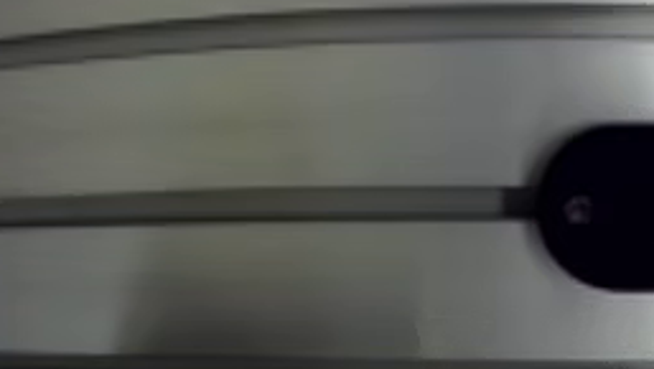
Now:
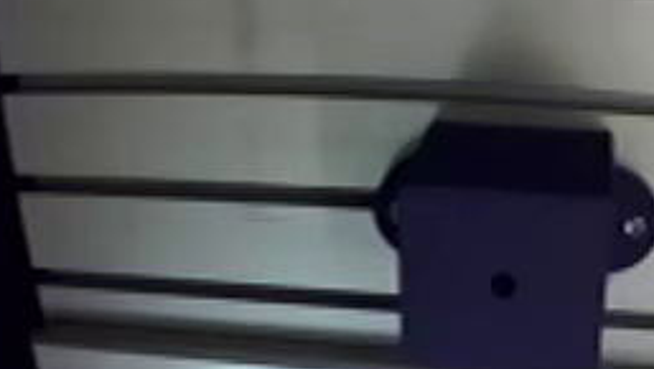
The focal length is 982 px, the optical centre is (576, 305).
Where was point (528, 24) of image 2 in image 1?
[188, 274]
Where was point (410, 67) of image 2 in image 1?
[64, 339]
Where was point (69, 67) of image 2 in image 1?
out of view
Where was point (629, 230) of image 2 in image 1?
out of view
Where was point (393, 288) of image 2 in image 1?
out of view
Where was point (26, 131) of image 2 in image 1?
out of view
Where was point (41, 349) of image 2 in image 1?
out of view
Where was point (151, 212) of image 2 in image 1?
out of view
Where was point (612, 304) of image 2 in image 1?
out of view
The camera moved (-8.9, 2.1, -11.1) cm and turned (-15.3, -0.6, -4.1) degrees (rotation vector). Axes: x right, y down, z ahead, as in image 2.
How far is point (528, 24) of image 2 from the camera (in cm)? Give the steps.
In image 1: (188, 274)
Lens distortion: too large to triangulate
Depth by eye: about 37.1 cm
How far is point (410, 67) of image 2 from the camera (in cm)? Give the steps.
In image 1: (64, 339)
Lens distortion: too large to triangulate
Depth by eye: about 38.1 cm
